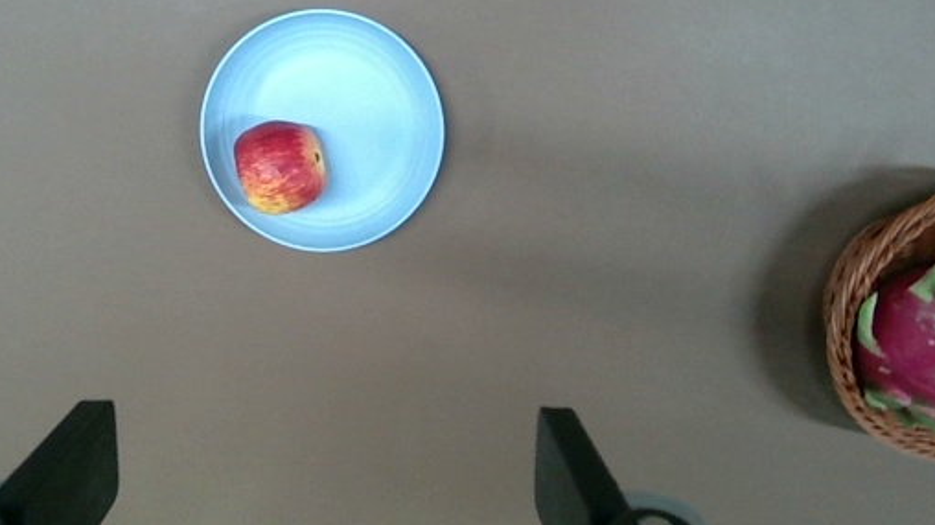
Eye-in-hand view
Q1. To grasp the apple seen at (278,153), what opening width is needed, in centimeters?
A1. approx. 6.7 cm

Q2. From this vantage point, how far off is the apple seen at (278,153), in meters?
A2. approx. 0.543 m

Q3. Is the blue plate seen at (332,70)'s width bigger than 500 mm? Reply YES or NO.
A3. NO

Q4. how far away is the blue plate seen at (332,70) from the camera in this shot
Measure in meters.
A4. approx. 0.591 m

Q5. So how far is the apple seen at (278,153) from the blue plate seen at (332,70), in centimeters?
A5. approx. 9.3 cm

